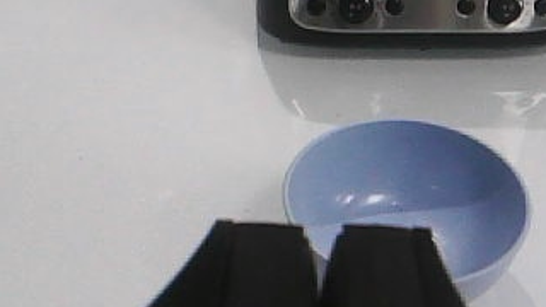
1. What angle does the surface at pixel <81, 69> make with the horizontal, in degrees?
0°
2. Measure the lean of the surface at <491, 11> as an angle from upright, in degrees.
15°
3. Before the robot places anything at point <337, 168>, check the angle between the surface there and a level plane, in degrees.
68°
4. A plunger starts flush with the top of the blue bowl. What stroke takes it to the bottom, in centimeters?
5 centimeters
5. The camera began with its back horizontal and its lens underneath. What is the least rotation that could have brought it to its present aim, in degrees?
50°
